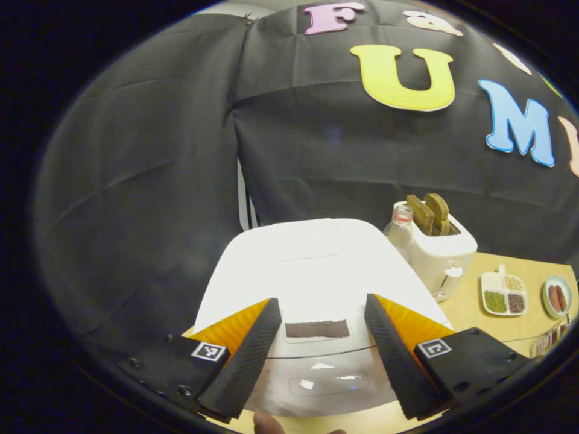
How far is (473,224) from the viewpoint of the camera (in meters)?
0.435

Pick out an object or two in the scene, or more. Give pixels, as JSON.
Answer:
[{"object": "white rice cooker", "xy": [319, 265]}]

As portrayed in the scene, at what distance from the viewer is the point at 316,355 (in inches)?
4.24

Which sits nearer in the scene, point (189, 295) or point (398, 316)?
point (398, 316)

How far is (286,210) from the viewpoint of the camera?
0.827 metres

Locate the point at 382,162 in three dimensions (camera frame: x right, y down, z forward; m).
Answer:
(0.287, -0.201, 0.537)

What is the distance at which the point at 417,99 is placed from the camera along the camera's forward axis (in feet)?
1.211

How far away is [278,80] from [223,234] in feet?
2.437

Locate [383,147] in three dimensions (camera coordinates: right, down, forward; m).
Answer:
(0.285, -0.249, 0.512)

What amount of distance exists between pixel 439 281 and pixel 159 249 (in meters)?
0.792

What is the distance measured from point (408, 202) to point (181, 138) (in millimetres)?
746

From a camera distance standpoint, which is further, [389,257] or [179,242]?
[179,242]

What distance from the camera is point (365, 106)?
47.5cm

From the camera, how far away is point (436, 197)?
299 mm

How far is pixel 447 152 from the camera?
15.87 inches

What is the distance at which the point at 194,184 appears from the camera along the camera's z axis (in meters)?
0.650

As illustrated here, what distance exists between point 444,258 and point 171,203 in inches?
30.25

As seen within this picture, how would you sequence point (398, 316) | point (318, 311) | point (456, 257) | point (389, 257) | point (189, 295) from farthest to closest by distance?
point (189, 295), point (456, 257), point (389, 257), point (318, 311), point (398, 316)
